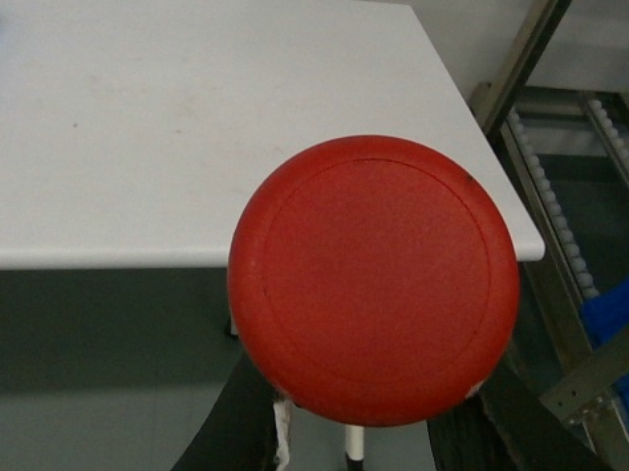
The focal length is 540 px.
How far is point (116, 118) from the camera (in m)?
0.558
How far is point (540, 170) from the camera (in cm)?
135.5
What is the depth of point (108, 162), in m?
0.514
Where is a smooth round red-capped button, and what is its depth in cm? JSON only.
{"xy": [373, 292], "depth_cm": 6.6}
